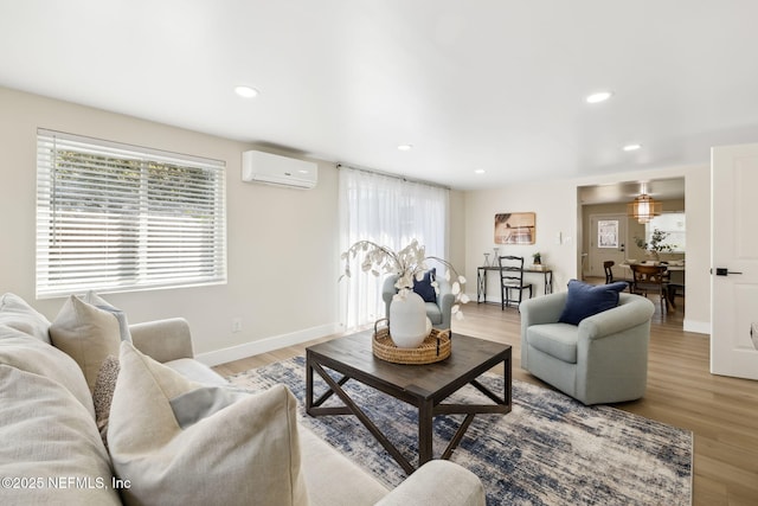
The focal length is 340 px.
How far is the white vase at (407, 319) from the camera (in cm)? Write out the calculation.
Opposite edges: (407, 289), (407, 349)
Physical size ≈ 36.2 cm
Size in the image = 349 − 289 = 60 px
Depth = focal length × physical size ÷ size in the image = 340 × 36.2 ÷ 60 = 205.1 cm
